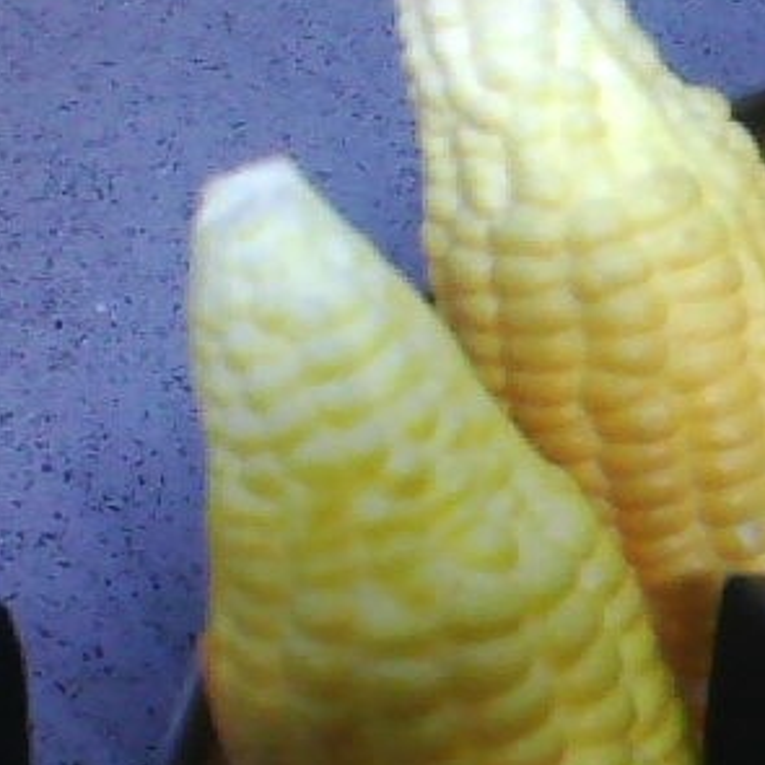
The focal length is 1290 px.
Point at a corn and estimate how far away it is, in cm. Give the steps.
Location: (455, 729)
Opposite edges: (210, 704), (620, 559)
Span in pixels = √((620 − 210)² + (704 − 559)²) = 435 px
Real span ≈ 3.6 cm
Distance from the camera = focal length × real span ÷ span in pixels = 1290 × 3.6 ÷ 435 = 10.7 cm
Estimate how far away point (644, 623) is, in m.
0.11
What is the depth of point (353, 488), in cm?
9.6
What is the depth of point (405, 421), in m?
0.10
